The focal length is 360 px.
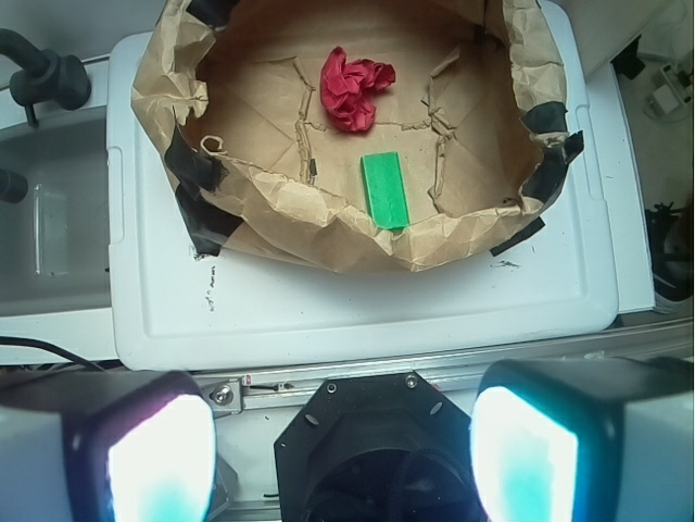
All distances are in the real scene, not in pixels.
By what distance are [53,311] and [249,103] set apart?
24.4cm

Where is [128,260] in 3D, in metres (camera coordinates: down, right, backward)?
(-0.005, -0.164, -0.285)

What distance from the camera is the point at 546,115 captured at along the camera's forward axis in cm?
19.2

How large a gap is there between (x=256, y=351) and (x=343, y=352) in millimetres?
68

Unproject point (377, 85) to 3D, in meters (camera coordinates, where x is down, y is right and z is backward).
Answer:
(-0.145, 0.038, -0.283)

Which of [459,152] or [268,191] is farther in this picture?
[459,152]

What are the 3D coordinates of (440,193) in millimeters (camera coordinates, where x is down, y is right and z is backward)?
(-59, 88, -286)

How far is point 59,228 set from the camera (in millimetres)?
299

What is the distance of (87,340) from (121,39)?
10.38 inches

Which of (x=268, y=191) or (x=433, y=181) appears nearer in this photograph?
(x=268, y=191)

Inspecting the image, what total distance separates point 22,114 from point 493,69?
0.421 meters

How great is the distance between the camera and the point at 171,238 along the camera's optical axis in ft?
0.938

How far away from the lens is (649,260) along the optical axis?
0.278 meters

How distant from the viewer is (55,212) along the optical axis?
300 millimetres

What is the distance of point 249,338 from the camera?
0.279 metres

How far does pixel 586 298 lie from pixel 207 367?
30.7 cm

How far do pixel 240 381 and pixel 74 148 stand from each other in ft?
0.823

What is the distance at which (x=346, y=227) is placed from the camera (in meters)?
0.177

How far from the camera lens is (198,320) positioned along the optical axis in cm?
28.1

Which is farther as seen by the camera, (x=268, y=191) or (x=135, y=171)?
(x=135, y=171)

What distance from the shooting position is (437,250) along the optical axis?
18.3cm
